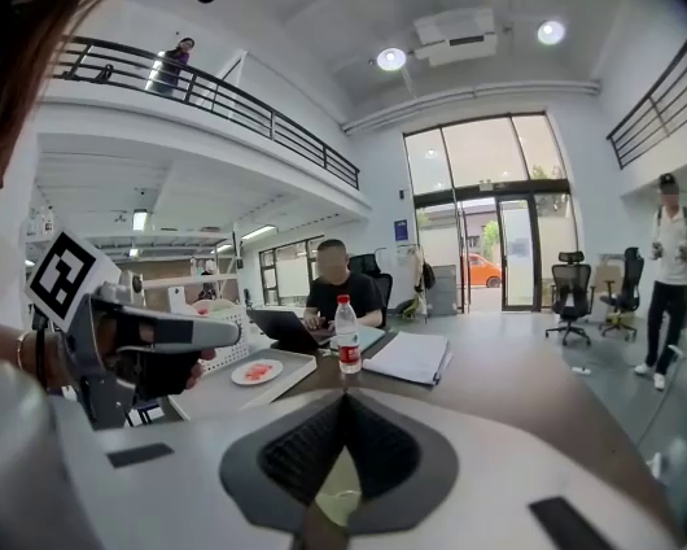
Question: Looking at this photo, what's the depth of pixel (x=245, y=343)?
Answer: 0.627 m.

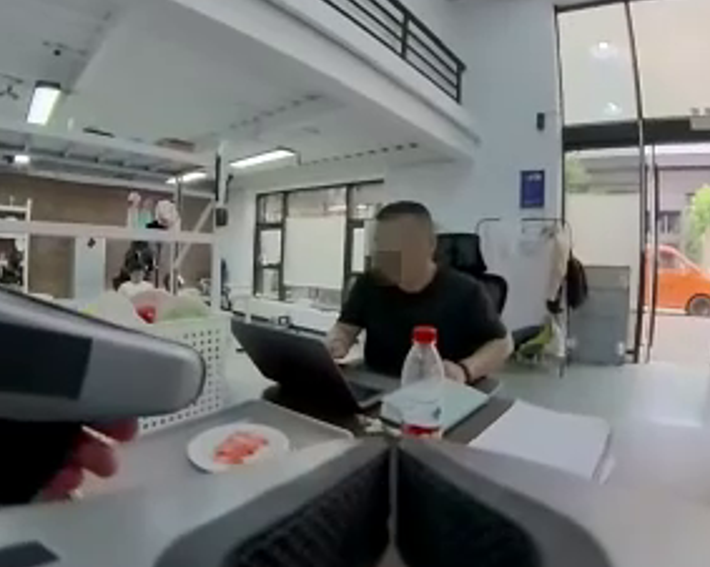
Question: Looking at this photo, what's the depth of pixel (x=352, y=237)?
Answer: 5.449 m.

